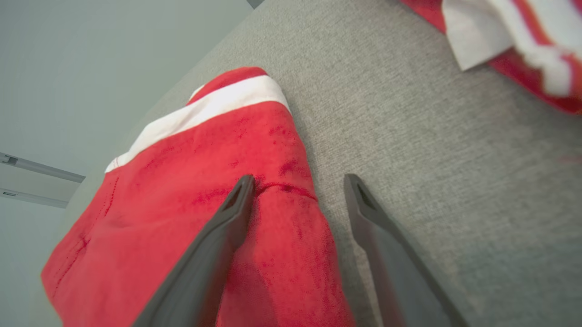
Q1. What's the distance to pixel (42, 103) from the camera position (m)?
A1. 0.591 m

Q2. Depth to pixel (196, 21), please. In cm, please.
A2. 49.8 cm

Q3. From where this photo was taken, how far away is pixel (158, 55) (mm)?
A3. 547 mm

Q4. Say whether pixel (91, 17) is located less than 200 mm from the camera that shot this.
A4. no

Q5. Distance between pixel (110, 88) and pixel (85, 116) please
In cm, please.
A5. 15.5 cm

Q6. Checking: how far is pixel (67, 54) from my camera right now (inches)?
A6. 19.7 in

